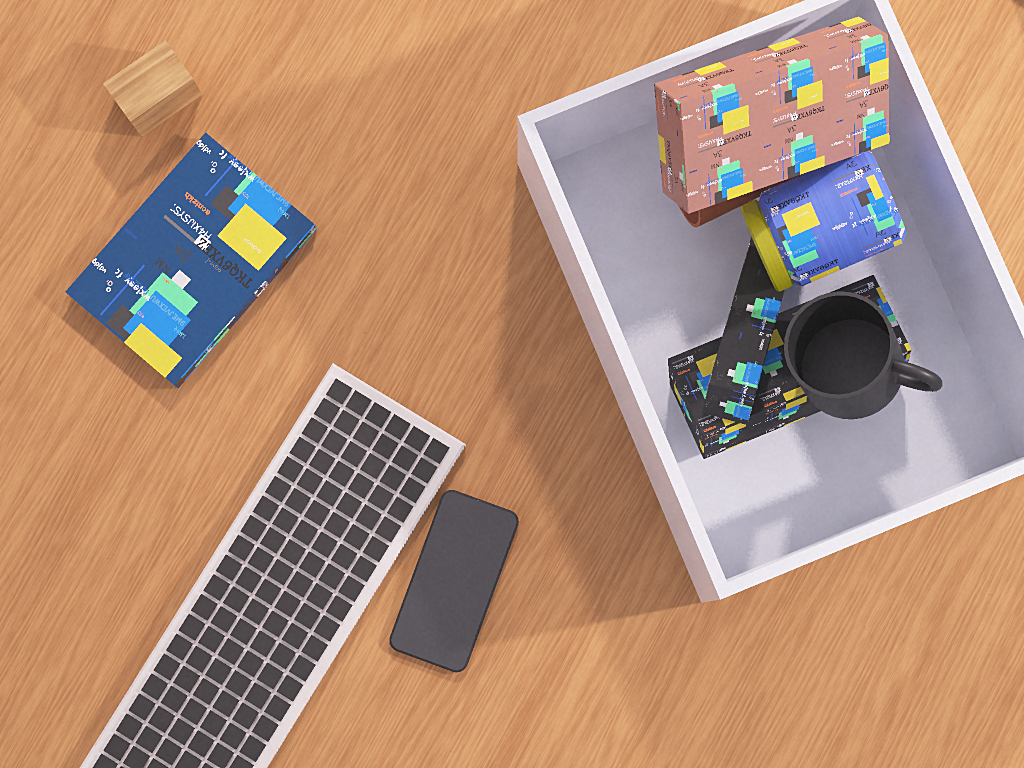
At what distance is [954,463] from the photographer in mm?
1794

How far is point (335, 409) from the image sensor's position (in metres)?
1.787

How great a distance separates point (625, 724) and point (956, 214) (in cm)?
49.2

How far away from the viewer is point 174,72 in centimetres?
178.2

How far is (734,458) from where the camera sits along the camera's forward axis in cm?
179.5

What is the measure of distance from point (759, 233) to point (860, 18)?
181 mm

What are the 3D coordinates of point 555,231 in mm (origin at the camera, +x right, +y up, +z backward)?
(35, 123, -1734)

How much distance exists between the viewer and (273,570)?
5.813 feet

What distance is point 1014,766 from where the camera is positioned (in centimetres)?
176.8

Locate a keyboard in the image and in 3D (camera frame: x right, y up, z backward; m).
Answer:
(283, 585), at (-0.188, -0.166, -1.773)

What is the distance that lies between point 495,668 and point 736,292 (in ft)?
1.206

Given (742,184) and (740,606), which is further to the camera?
(740,606)

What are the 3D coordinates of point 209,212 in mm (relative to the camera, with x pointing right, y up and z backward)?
(-253, 144, -1804)

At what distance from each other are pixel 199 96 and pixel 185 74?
54 millimetres

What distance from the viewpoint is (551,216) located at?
1.715 m

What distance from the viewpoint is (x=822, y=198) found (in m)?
1.658

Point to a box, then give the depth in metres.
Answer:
(773,113), 1.615 metres

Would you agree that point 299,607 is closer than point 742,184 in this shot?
No
